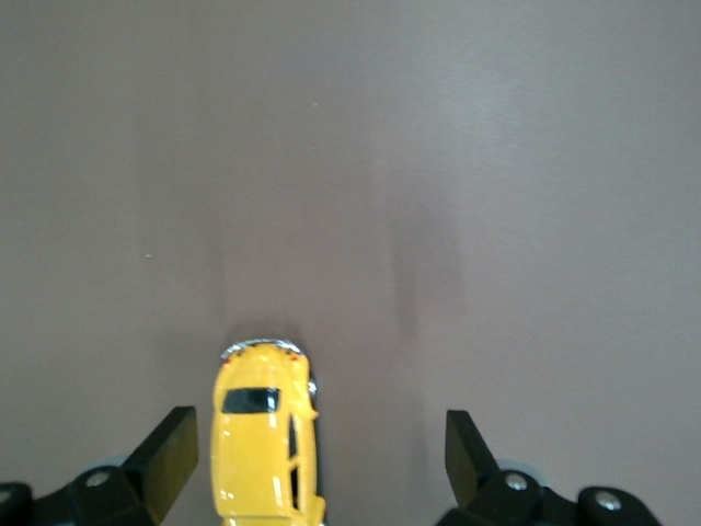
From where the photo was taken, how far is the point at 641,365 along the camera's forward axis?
192mm

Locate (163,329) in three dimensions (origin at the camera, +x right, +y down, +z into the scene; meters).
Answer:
(-0.098, 0.033, 0.218)

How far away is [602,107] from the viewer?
19.5 centimetres

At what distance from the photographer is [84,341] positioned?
0.223 m

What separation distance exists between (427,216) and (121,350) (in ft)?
0.566

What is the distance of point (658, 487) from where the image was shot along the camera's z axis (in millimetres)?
191

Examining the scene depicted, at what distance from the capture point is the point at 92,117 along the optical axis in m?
0.224

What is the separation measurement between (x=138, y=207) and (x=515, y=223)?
0.190 metres

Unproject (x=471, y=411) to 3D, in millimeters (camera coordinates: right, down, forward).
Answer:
(56, 70, 200)

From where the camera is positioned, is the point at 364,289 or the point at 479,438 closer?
the point at 479,438

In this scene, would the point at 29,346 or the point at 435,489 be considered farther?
the point at 29,346

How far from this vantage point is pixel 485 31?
20.1 centimetres

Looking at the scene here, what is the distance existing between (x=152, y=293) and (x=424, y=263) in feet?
0.459

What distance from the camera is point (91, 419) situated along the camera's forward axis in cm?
22.2

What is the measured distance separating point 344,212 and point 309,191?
21 mm

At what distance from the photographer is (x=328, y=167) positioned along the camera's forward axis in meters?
0.209
